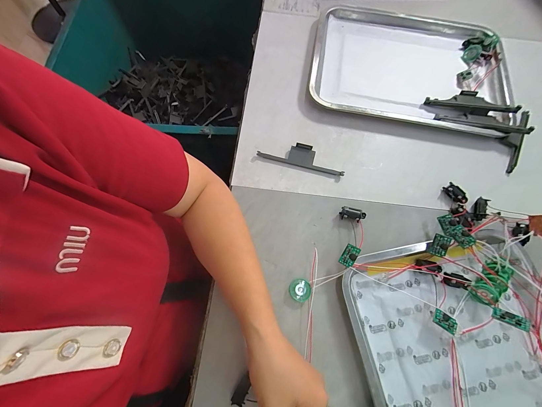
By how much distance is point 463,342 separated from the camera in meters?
0.305

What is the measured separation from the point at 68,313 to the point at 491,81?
68.5cm

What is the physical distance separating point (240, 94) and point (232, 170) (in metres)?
0.556

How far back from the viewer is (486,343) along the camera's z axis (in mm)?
307

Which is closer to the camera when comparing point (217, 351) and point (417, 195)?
point (217, 351)

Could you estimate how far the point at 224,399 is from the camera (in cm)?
27.8

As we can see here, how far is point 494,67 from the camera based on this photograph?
44.5 centimetres

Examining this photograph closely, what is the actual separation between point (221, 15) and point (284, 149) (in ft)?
1.938

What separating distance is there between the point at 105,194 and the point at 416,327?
37.8cm

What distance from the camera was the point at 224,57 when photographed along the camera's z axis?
2.613 feet

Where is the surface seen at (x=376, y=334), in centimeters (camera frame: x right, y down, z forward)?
(13.4, 16.6, 30.7)

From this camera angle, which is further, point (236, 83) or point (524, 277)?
point (236, 83)

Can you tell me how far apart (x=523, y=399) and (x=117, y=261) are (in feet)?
1.562

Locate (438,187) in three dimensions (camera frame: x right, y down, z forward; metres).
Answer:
(0.265, -0.025, 0.383)

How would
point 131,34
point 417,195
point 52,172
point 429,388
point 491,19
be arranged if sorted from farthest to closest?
point 131,34
point 491,19
point 417,195
point 429,388
point 52,172

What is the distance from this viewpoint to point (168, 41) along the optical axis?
0.805 metres

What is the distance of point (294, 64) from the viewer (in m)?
0.452

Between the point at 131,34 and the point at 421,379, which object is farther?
the point at 131,34

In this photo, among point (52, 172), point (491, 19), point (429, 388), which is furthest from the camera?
point (491, 19)

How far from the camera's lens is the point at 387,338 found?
306 millimetres

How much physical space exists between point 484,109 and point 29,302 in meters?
0.622

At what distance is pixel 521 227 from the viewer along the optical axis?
0.357 m

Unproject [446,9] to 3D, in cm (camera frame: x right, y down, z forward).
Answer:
(43.0, -47.5, 59.1)
